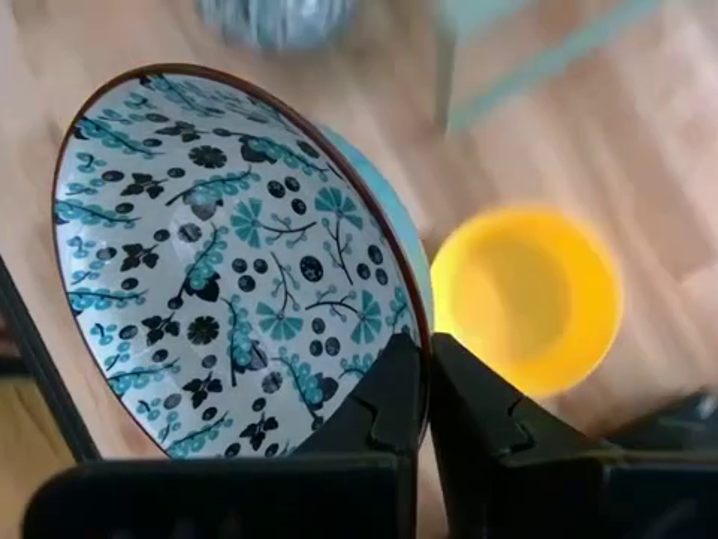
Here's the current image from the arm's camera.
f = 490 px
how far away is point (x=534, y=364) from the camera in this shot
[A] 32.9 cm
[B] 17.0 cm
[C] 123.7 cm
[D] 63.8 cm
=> [A]
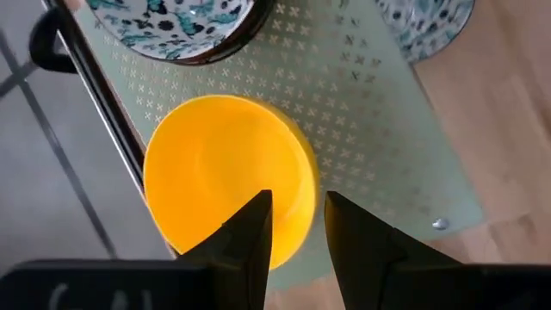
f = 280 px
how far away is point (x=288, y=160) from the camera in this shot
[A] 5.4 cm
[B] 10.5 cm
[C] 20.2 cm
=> [C]
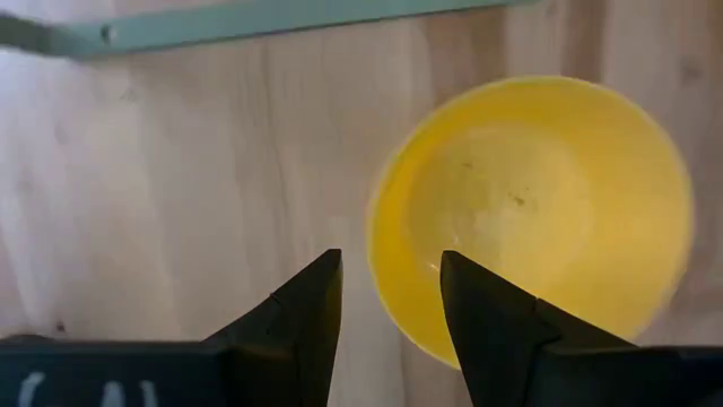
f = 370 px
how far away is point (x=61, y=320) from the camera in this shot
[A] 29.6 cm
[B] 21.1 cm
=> [B]
